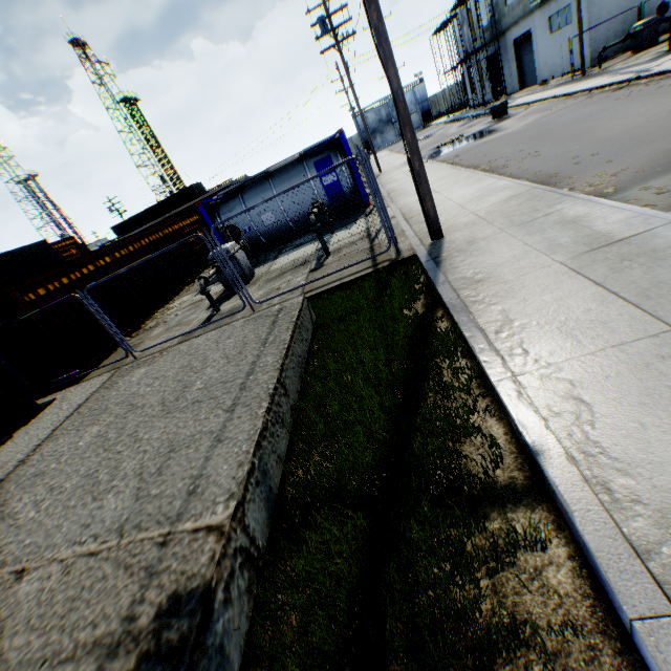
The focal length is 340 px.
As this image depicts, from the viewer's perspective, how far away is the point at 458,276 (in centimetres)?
536

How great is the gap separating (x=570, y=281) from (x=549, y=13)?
3212 cm

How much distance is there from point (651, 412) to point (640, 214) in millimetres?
3733

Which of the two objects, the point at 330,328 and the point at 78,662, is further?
the point at 330,328

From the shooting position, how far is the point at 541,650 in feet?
5.39

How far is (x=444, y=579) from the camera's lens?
6.89ft

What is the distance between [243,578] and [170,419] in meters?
2.41

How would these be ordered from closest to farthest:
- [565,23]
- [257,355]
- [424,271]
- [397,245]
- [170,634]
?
[170,634] < [257,355] < [424,271] < [397,245] < [565,23]

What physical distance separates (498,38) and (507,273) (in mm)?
37918

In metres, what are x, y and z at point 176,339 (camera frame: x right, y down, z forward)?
(-4.38, 0.10, 9.25)

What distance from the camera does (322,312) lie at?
6.64 meters

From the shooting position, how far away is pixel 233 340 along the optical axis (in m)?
5.74

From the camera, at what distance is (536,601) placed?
1949 mm

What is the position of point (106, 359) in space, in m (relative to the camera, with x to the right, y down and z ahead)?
(-7.30, 0.75, 10.69)

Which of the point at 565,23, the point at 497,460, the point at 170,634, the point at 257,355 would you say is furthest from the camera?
the point at 565,23

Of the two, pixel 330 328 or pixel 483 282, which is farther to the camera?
pixel 330 328

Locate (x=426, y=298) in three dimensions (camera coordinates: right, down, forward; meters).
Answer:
(1.51, -0.62, 5.59)

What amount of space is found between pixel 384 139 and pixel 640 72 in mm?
46080

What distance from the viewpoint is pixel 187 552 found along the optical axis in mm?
2416

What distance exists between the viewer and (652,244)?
3963mm

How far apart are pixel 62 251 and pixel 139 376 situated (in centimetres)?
3300

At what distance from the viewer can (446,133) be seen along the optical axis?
95.8 feet

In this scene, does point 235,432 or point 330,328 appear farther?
point 330,328
